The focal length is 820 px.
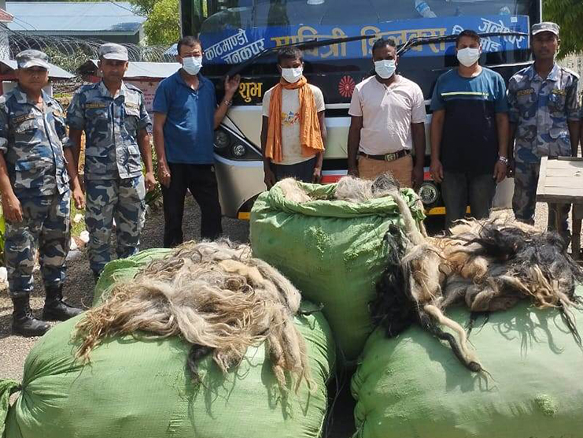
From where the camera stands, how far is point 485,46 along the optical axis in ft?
18.9

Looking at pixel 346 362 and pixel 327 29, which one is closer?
pixel 346 362

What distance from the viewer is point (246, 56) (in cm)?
600

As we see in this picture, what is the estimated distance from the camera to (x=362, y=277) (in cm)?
337

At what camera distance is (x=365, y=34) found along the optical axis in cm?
579

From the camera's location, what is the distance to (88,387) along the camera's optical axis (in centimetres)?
291

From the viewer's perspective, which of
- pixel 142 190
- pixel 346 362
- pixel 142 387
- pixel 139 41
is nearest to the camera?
pixel 142 387

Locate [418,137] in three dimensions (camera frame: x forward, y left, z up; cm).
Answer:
(563, -88, 56)

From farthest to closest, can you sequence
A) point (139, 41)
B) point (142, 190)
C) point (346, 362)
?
point (139, 41) → point (142, 190) → point (346, 362)

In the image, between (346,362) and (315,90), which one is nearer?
(346,362)

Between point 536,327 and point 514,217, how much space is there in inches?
99.7

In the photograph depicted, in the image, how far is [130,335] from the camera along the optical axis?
3078mm

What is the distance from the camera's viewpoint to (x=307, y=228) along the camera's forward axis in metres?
3.41

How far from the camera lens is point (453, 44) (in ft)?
18.8

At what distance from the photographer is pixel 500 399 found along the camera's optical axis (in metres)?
2.99

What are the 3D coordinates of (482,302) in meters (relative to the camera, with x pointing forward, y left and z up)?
(3.25, -0.77, -0.33)

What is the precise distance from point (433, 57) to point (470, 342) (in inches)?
121

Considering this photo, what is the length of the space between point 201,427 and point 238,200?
11.2ft

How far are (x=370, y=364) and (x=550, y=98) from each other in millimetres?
2762

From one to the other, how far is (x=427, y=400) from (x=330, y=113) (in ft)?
10.5

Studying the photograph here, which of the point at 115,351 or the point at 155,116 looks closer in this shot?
the point at 115,351

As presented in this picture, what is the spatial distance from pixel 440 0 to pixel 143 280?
12.0ft

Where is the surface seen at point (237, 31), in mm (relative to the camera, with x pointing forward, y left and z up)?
(6070, 393, 1386)
